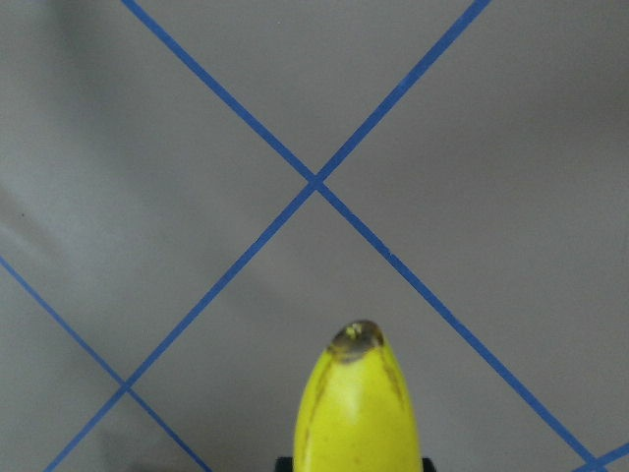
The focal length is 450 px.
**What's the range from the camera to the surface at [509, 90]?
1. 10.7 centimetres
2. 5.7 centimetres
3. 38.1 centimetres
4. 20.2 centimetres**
3. 38.1 centimetres

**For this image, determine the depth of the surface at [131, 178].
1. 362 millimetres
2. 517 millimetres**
2. 517 millimetres

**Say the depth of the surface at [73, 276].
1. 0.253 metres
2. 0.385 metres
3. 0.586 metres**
3. 0.586 metres

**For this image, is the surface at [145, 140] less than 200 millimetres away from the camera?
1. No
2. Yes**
1. No

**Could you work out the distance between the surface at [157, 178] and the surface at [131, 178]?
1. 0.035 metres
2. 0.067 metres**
1. 0.035 metres

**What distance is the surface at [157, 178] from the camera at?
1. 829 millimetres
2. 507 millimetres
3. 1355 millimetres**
2. 507 millimetres

